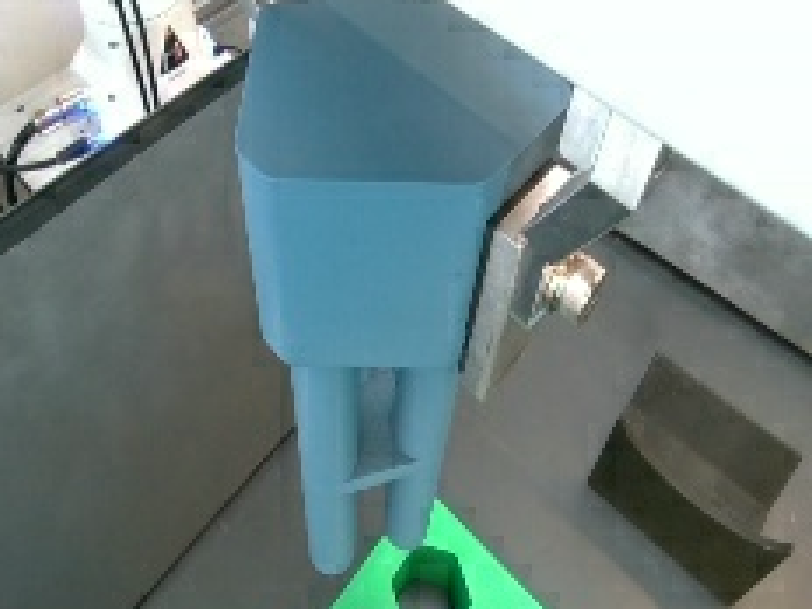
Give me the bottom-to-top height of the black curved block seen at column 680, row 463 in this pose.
6.5 cm

